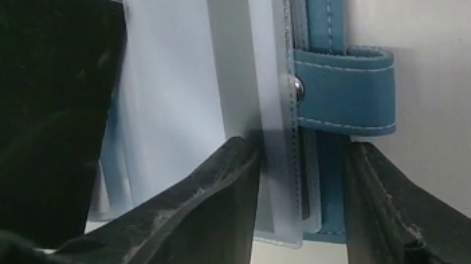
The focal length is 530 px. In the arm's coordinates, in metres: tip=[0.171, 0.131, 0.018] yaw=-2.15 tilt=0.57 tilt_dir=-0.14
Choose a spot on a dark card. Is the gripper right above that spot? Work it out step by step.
Dark card: at (11, 69)
Spot straight below the gripper: (299, 151)
Error right in the image ≈ -0.078 m
Error up in the image ≈ 0.023 m
Image right, in the arm's axes = (cos(yaw), sin(yaw)) = (cos(-2.15), sin(-2.15)) = (-0.547, -0.837)
Image up, in the arm's axes = (-sin(yaw), cos(yaw)) = (0.837, -0.547)
Move = error right × image right + error up × image up = -0.078 × (-0.547, -0.837) + 0.023 × (0.837, -0.547) = (0.062, 0.053) m
New position = tip + move = (0.171, 0.131) + (0.062, 0.053) = (0.233, 0.184) m
Distance to move = √(0.062² + 0.053²) = 0.082 m
Lined up (within 0.02 m)? 0.082 ≥ 0.02, so no
